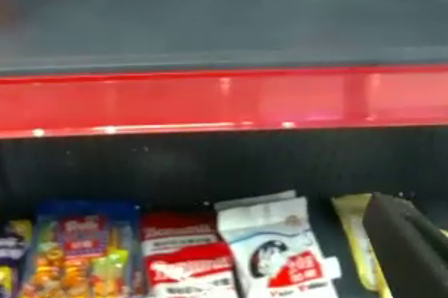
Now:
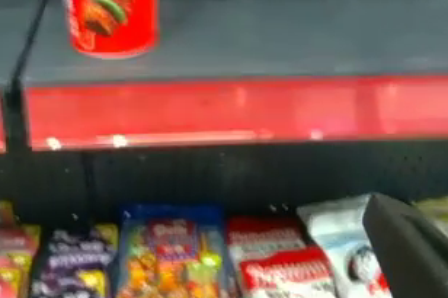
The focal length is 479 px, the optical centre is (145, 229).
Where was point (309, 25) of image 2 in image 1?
[138, 20]
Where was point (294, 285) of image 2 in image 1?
[194, 280]
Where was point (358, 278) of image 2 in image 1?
[259, 272]
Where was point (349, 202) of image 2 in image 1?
[266, 197]
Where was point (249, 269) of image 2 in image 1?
[153, 264]
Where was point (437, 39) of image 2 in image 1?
[255, 33]
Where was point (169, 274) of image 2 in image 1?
[73, 268]
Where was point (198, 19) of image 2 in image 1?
[33, 15]
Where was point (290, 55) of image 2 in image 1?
[100, 50]
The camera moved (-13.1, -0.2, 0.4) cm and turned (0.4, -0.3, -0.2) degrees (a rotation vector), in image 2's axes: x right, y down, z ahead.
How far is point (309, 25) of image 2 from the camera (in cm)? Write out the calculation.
Same point in image 1: (138, 20)
Lens distortion: small
With the camera's turn undone = (138, 20) rotated by (-0.4, 0.3, 0.2) degrees = (141, 24)
Shift in x = 141 - 309 = -168 px
Pixels from centre = 141 - 145 = -4 px
Depth = (focal length * move right - pixels from centre * move ahead) / shift = (479 * (-13.1) - (-4) * 0.4) / (-168) = (-6274.9 - (-1.6)) / (-168) = -6273.3 / (-168) = 37.3 cm
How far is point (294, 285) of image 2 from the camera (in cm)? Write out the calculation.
Same point in image 1: (194, 280)
Lens distortion: small
With the camera's turn undone = (194, 280) rotated by (-0.4, 0.3, 0.2) degrees = (196, 284)
Shift in x = 196 - 294 = -98 px
Pixels from centre = 196 - 145 = 51 px
Depth = (focal length * move right - pixels from centre * move ahead) / shift = (479 * (-13.1) - 51 * 0.4) / (-98) = (-6274.9 - 20.4) / (-98) = -6295.3 / (-98) = 64.2 cm
